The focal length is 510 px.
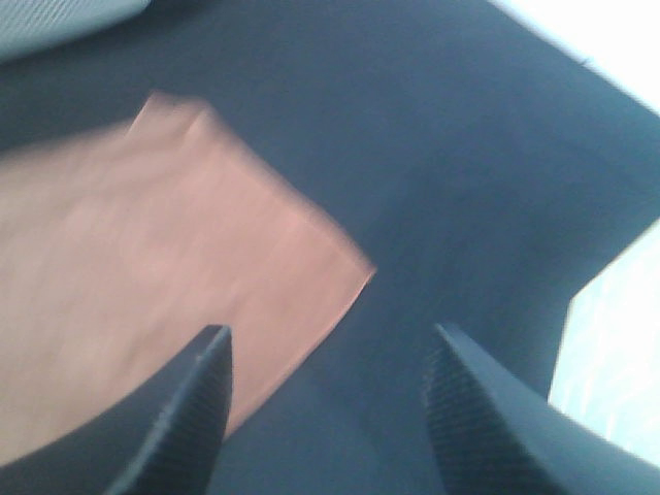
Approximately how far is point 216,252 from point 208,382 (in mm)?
298

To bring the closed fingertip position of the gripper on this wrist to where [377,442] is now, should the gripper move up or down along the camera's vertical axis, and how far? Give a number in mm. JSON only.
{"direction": "down", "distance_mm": 111}

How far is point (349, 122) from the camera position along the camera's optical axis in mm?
522

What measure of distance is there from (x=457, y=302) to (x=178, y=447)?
0.38 m

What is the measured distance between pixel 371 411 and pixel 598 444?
302mm

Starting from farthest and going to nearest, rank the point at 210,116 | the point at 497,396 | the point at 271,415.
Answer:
the point at 210,116
the point at 271,415
the point at 497,396

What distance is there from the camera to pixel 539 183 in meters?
0.57

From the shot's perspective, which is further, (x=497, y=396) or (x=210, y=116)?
(x=210, y=116)

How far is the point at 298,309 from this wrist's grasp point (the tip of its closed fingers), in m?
0.26

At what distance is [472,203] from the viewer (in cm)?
51.2

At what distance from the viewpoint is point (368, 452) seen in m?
0.34

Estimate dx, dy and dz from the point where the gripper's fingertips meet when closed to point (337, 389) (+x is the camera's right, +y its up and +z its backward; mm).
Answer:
(5, -79, -237)

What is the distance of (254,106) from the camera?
49.0 cm

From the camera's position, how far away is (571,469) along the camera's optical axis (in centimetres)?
6.4

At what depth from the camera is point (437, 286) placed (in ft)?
1.44

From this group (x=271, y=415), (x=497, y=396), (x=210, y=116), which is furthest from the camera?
(x=210, y=116)

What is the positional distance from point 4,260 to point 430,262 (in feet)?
1.05

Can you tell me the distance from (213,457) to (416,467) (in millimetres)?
280

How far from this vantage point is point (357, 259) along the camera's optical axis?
1.395ft

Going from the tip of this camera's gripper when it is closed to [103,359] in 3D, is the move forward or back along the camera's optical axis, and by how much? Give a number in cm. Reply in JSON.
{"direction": "forward", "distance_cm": 19.8}

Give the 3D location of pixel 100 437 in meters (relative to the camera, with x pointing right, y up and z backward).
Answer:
(-0.031, -0.028, -0.071)

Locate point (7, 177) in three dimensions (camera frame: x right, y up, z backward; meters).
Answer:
(-0.230, 0.037, -0.372)

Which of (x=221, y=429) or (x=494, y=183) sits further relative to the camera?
(x=494, y=183)

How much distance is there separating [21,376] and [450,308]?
306 millimetres

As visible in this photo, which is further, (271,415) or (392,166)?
(392,166)

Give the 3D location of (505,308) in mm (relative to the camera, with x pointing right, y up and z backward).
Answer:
(152, -68, -448)

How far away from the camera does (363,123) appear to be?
0.53 meters
